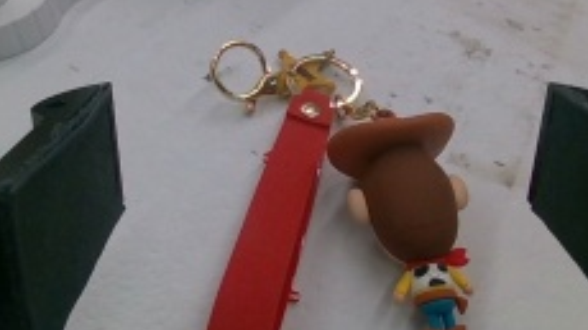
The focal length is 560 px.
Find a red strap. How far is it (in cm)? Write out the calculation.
Location: (254, 287)
Opposite edges: (243, 227), (299, 244)
Size in pixels = √((299 - 243)² + (244 - 227)²) = 59 px
True size ≈ 1.6 cm
Distance from the camera = focal length × true size / size in pixels = 560 × 1.6 / 59 = 15.2 cm
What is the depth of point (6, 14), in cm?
23.4
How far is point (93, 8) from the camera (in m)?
0.263
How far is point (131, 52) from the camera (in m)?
0.238
